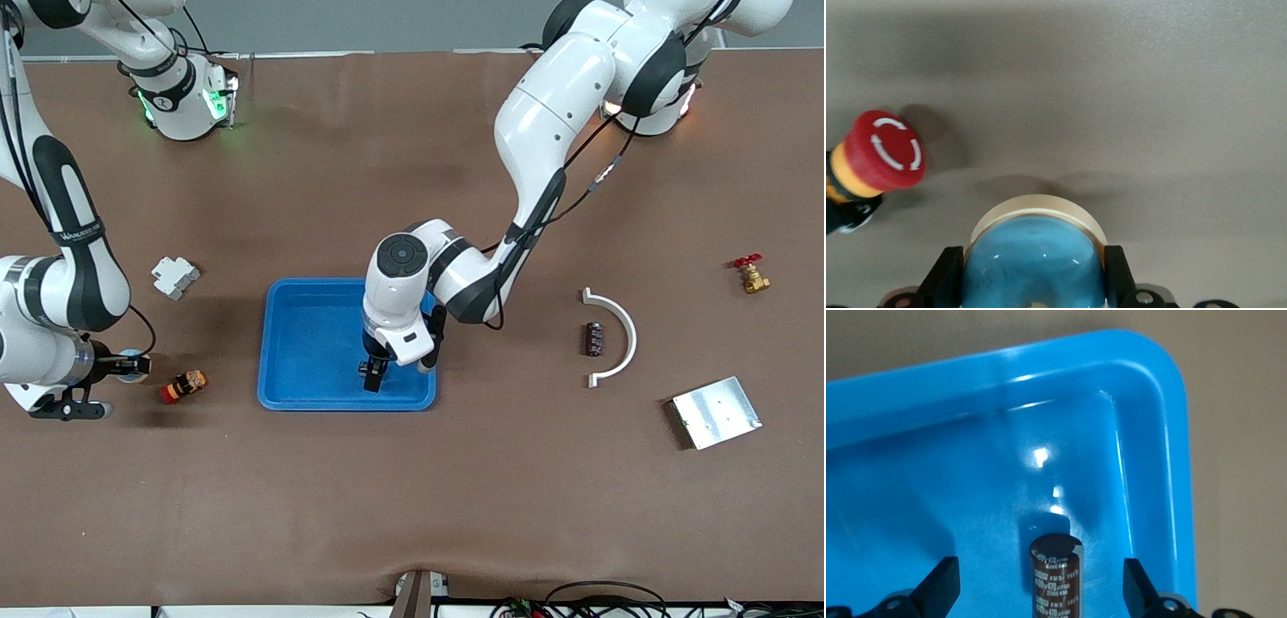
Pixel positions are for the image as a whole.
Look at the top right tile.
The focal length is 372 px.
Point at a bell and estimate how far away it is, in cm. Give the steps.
Pixel: (1033, 274)
Opposite edges: (963, 272), (1104, 278)
Size in the image = √((1104 − 963)² + (278 − 272)²) = 141 px
Actual size ≈ 5.4 cm
Depth = focal length × actual size / size in the image = 372 × 5.4 / 141 = 14.2 cm
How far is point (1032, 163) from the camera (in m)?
0.186
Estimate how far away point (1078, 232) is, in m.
0.147
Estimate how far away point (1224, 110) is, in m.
0.177
